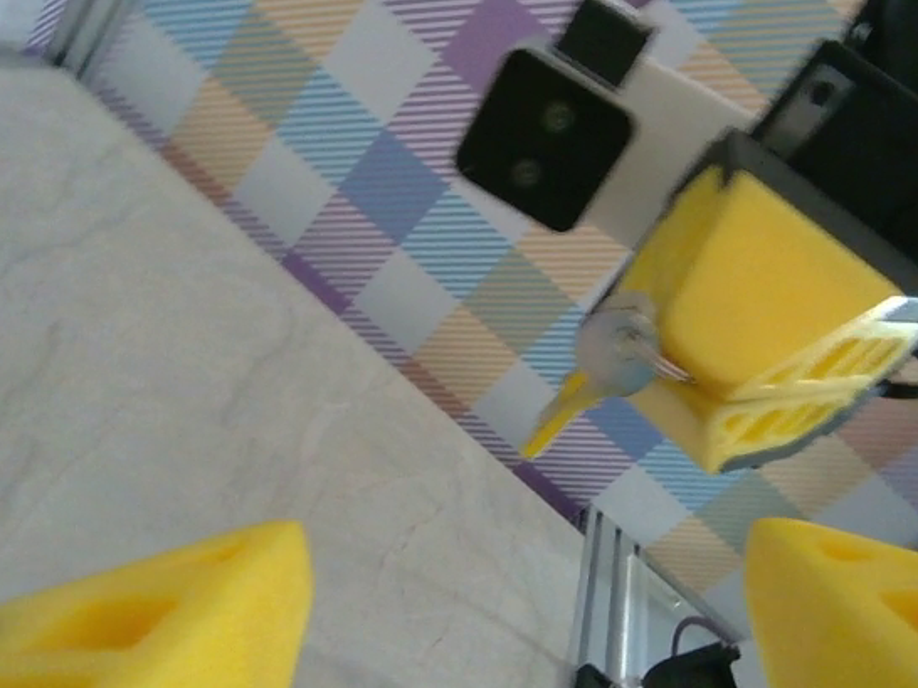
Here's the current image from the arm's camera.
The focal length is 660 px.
Centering the claw on the keys near (614,355) means moving it 0.6 inches right and 0.7 inches up.
The keys near (614,355) lies ahead of the gripper tips, along the gripper axis, by 0.9 inches.
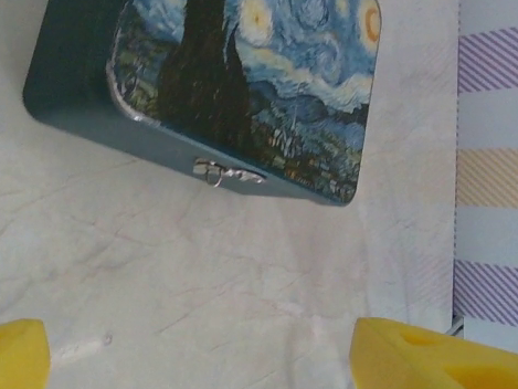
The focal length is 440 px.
The small silver hasp near (224,174) lies ahead of the gripper tips, along the gripper axis, by 4.6 inches.
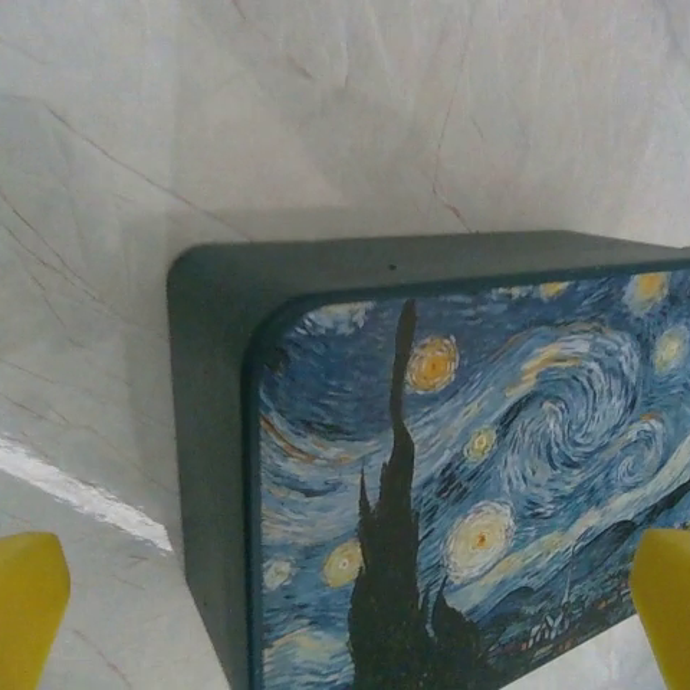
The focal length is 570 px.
The painted box near (496,475) lies ahead of the gripper tips, along the gripper axis, by 1.6 inches.
